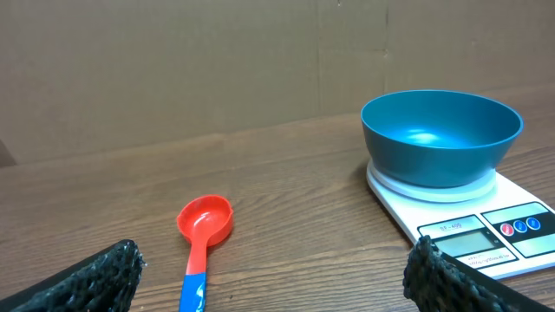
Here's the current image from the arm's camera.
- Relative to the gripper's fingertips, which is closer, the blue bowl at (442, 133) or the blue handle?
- The blue handle.
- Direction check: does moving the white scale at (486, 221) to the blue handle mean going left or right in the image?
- Left.
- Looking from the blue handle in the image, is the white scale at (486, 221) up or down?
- Up.
